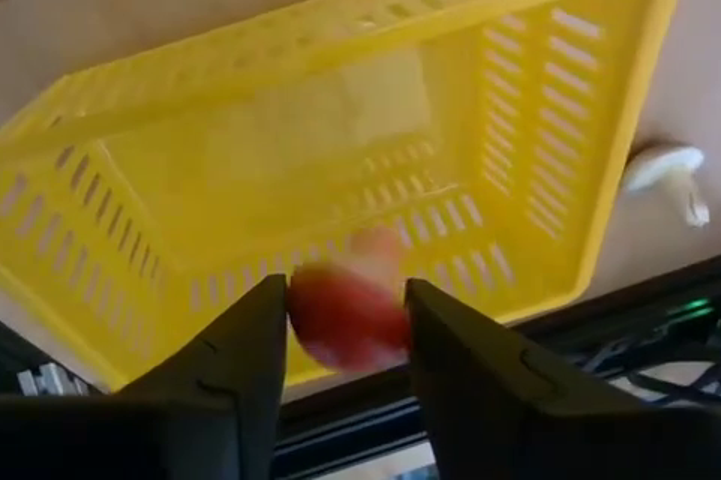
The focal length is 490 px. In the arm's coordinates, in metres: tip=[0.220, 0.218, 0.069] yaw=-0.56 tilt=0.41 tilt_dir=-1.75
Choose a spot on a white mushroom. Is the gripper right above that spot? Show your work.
White mushroom: pixel (667, 177)
Spot straight below the gripper: (354, 295)
Gap right in the image ≈ 0.144 m
Gap up in the image ≈ -0.032 m, after correcting for the viewing angle (in raw pixels, the point is above the landing spot)
Image right, in the arm's axes = (cos(yaw), sin(yaw)) = (cos(-0.56), sin(-0.56)) = (0.847, -0.531)
Image up, in the arm's axes = (-sin(yaw), cos(yaw)) = (0.531, 0.847)
Move = gap right · image right + gap up · image up = 0.144 · (0.847, -0.531) + (-0.032) · (0.531, 0.847) = (0.105, -0.104) m
New position = tip + move = (0.220, 0.218) + (0.105, -0.104) = (0.325, 0.114) m
Distance to move = √(0.105² + (-0.104)²) = 0.148 m
Lined up (within 0.02 m)? 0.148 ≥ 0.02, so no
